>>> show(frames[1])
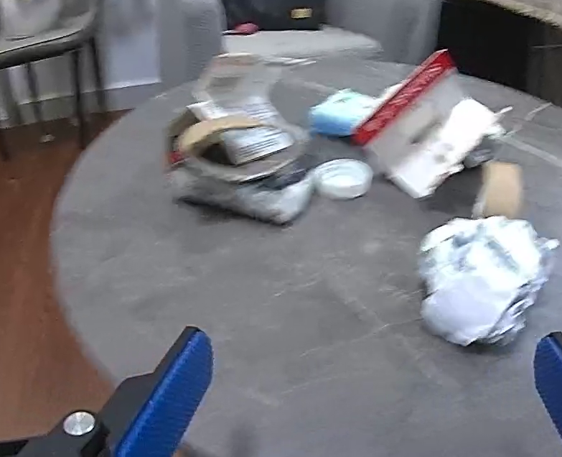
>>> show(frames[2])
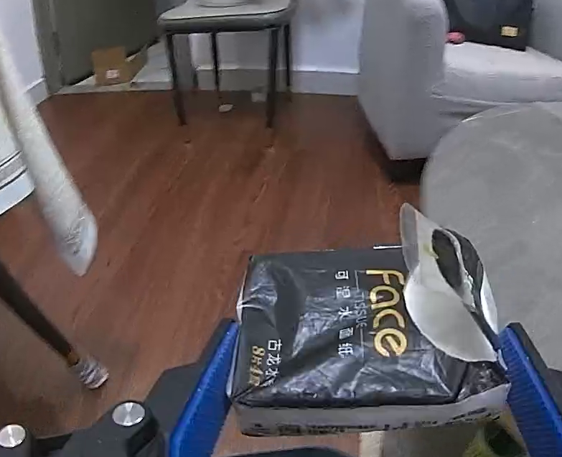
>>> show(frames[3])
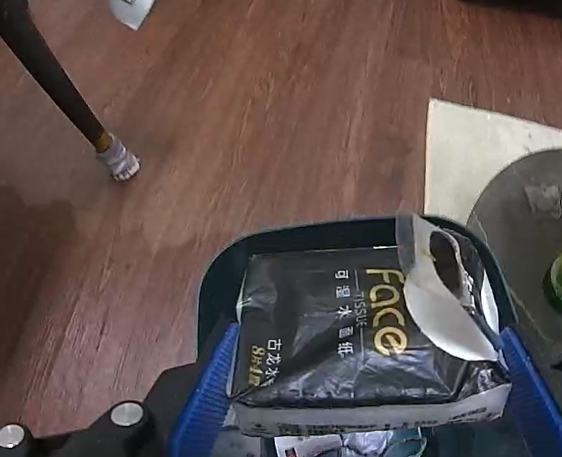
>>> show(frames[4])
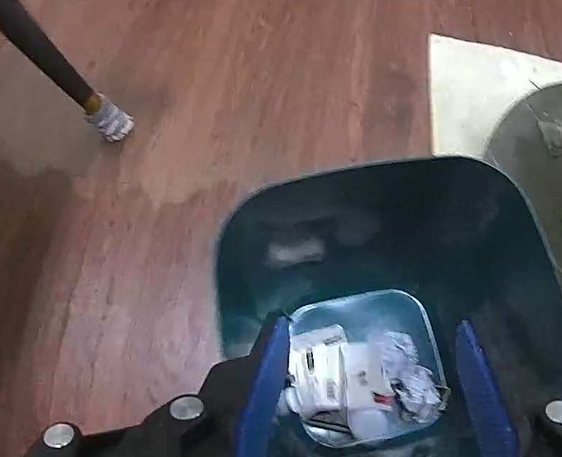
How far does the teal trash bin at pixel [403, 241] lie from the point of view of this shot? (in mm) 413 millimeters
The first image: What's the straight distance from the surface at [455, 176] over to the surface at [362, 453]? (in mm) 207 millimeters
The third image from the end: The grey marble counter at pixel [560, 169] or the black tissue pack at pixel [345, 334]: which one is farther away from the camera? the grey marble counter
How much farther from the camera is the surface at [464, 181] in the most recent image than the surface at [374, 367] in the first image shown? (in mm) 140 millimeters
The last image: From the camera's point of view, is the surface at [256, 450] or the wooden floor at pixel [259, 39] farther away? the wooden floor at pixel [259, 39]
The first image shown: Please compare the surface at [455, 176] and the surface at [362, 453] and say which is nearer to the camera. the surface at [362, 453]
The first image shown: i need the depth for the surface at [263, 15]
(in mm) 1270 millimeters
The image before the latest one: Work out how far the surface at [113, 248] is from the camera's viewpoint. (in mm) 646 millimeters
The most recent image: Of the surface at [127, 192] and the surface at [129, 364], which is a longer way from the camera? the surface at [127, 192]
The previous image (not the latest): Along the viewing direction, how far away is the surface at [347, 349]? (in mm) 103 millimeters
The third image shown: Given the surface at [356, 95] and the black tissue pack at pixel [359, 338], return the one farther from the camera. the surface at [356, 95]
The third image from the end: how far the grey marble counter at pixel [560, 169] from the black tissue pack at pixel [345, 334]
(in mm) 290 millimeters
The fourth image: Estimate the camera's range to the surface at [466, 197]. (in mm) 322 millimeters
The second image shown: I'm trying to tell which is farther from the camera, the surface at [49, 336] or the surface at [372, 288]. the surface at [49, 336]
